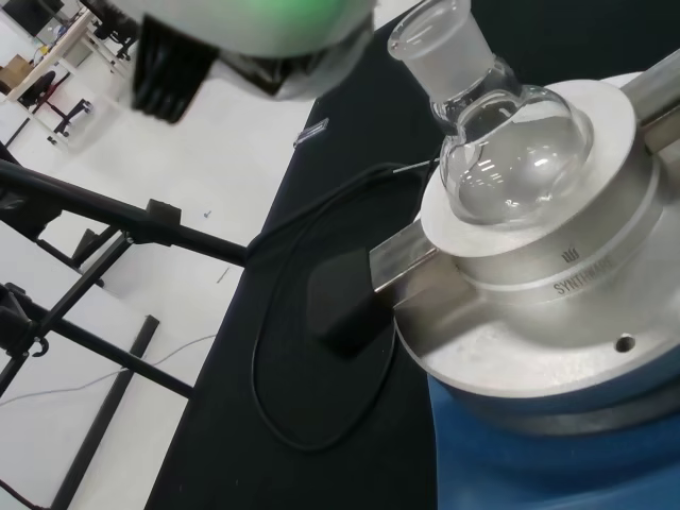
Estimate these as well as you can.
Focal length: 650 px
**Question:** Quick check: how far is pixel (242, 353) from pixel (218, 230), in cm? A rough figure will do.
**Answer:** 189 centimetres

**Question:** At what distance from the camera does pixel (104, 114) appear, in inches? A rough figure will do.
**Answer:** 174 inches

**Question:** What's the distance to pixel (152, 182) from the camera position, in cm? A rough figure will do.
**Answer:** 315 centimetres

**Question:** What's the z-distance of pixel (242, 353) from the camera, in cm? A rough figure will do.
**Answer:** 49 centimetres

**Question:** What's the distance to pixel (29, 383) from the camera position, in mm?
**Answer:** 2121 millimetres

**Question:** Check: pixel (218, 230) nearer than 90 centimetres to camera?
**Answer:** No

